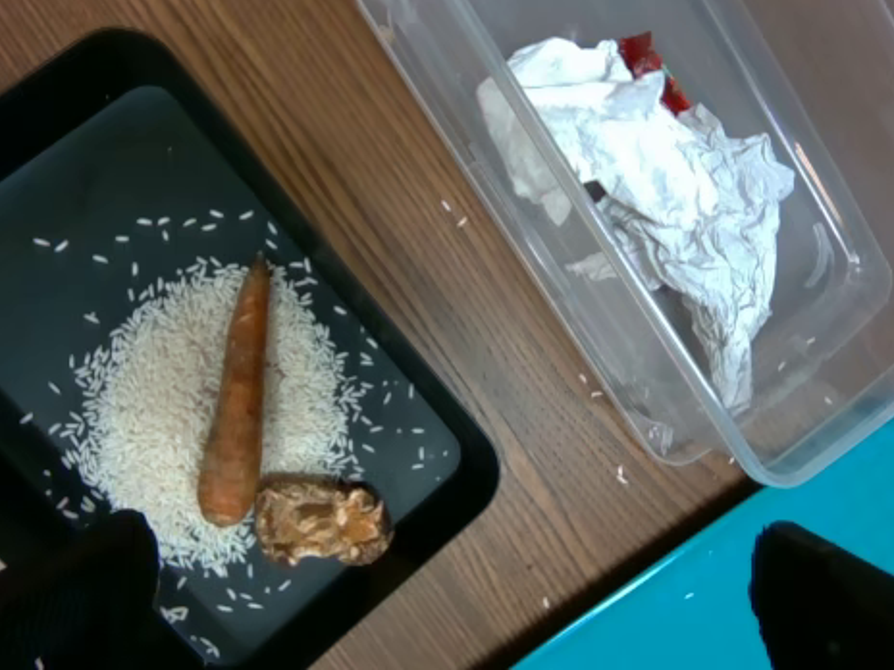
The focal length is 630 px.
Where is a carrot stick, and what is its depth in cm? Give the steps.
Location: (234, 441)
Edge pixels: (219, 524), (269, 276)
Span in the image = √((269 - 219)² + (524 - 276)²) = 253 px
Real span ≈ 11.7 cm
Distance from the camera = focal length × real span / span in the image = 630 × 11.7 / 253 = 29.1 cm
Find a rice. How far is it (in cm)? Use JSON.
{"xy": [149, 380], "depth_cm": 29.8}
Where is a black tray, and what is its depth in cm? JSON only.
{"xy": [101, 149], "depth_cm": 29.4}
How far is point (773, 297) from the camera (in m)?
0.367
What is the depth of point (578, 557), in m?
0.348
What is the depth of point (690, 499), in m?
0.362
